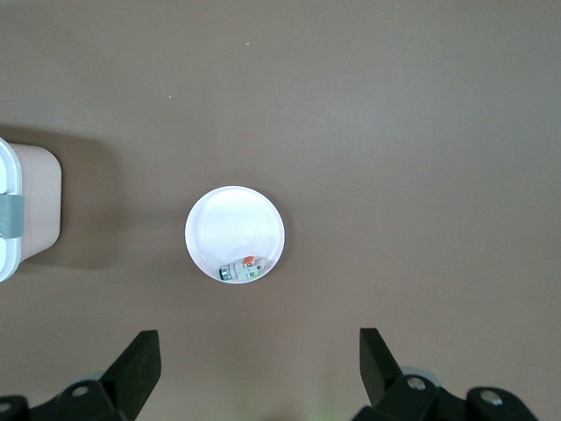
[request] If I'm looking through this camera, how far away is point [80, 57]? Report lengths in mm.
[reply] 600
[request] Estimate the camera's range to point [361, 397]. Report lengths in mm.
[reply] 689
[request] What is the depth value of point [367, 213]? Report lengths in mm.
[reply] 627
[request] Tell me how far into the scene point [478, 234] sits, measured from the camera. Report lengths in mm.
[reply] 626
